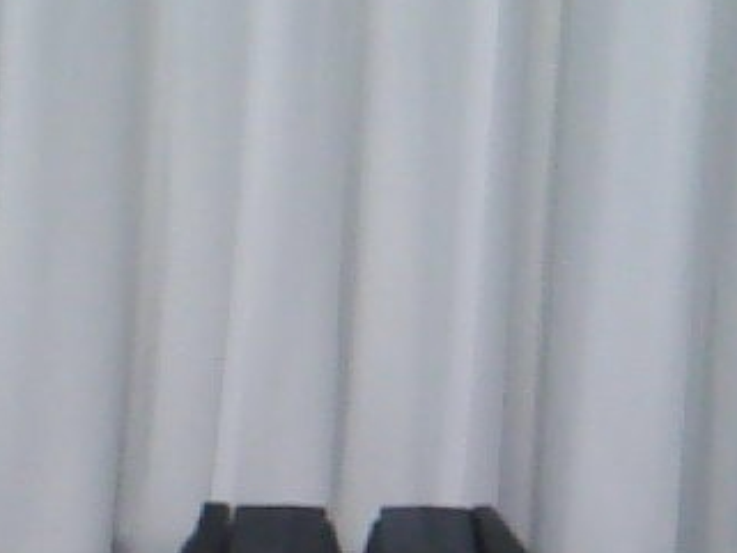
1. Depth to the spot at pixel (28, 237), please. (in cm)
70 centimetres.
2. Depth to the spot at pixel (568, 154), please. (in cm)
77 centimetres.
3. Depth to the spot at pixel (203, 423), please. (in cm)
73 centimetres.
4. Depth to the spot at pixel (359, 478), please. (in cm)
75 centimetres.
